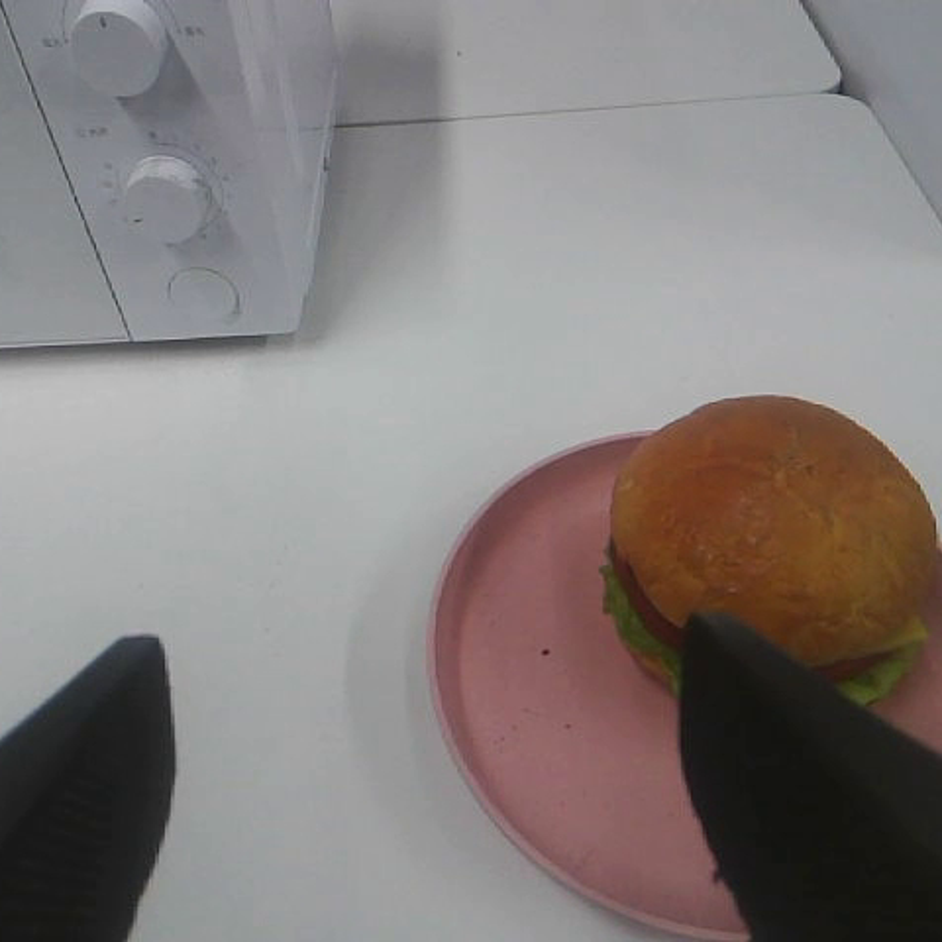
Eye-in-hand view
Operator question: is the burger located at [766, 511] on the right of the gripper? yes
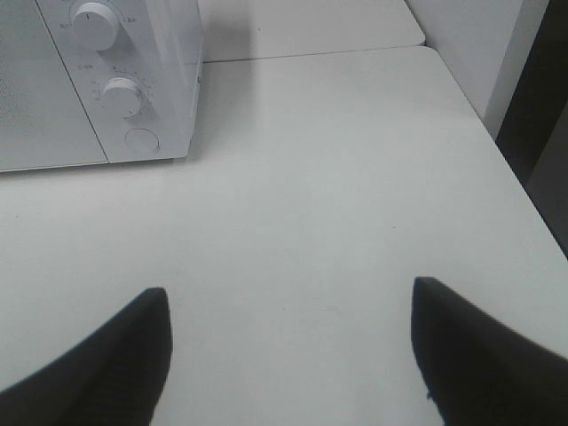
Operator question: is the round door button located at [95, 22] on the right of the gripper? no
